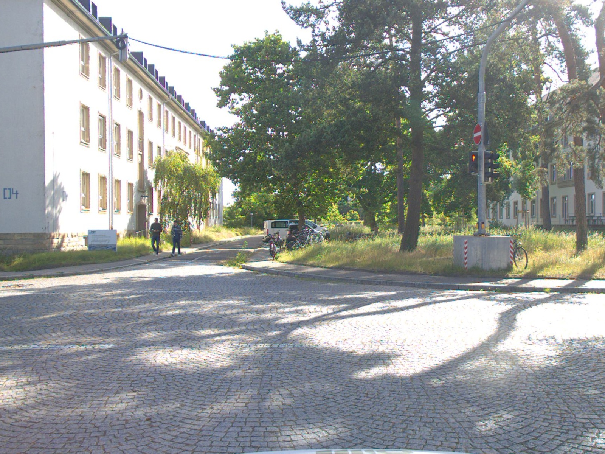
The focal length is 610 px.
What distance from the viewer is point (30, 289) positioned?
1522cm

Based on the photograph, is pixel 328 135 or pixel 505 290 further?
pixel 328 135

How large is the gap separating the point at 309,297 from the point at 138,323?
3.82 meters

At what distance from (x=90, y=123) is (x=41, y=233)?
8.29m

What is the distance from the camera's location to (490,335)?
8.15 m

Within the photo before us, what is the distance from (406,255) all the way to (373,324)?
47.8 feet

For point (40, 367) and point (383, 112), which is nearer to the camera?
point (40, 367)

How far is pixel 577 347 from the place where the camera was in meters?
7.35

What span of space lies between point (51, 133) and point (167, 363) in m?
25.6

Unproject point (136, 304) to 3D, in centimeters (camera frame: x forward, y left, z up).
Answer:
(1172, 313, -139)

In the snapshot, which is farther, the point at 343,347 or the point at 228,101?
the point at 228,101

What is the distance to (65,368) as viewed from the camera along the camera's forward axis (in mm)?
6737

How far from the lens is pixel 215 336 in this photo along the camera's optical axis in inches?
327

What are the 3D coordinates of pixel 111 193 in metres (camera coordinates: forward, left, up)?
(38.44, 11.79, 1.97)

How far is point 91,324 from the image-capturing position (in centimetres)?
954

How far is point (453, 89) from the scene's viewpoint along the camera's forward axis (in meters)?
20.7

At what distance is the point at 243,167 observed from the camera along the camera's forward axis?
3692cm

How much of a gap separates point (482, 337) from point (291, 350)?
2593 millimetres

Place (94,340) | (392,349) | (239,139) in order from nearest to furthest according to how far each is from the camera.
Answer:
(392,349) < (94,340) < (239,139)

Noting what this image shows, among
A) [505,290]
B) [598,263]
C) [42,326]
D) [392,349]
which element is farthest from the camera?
[598,263]

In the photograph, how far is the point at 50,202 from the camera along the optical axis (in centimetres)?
2928

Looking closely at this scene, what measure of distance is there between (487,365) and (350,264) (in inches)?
538

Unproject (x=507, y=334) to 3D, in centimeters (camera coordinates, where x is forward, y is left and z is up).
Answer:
(828, -282, -141)
